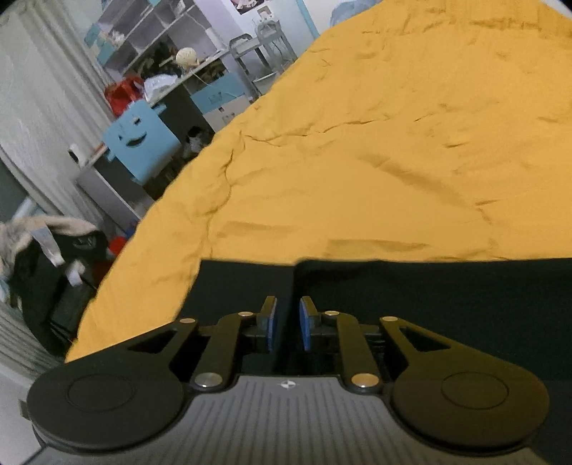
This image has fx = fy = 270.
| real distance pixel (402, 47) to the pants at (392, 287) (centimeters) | 77.5 |
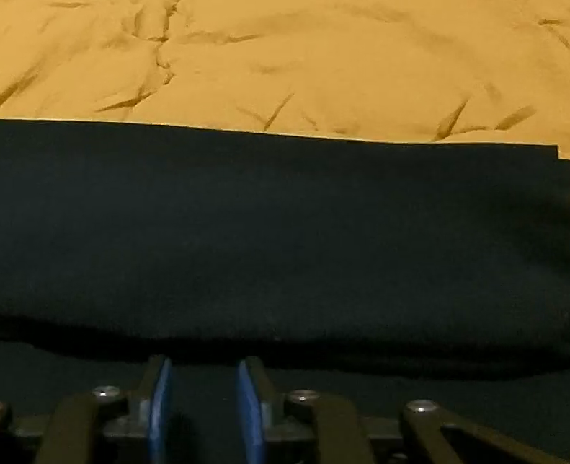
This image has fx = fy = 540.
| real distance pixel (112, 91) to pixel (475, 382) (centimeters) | 32.0 |
